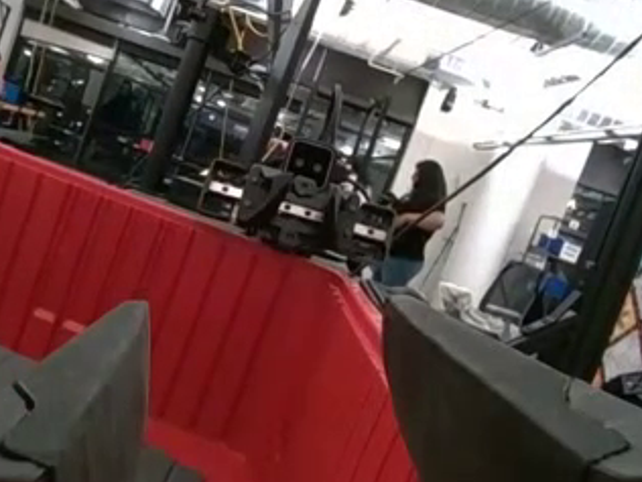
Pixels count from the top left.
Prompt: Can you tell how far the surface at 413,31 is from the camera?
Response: 613.5 centimetres

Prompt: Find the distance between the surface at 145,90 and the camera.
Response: 601.5 centimetres

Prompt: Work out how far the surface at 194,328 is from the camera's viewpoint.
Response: 61.9 centimetres

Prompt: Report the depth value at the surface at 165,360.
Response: 61.8 centimetres

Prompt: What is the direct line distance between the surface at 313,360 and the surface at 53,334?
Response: 24.7 centimetres

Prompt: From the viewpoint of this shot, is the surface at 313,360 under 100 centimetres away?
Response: yes

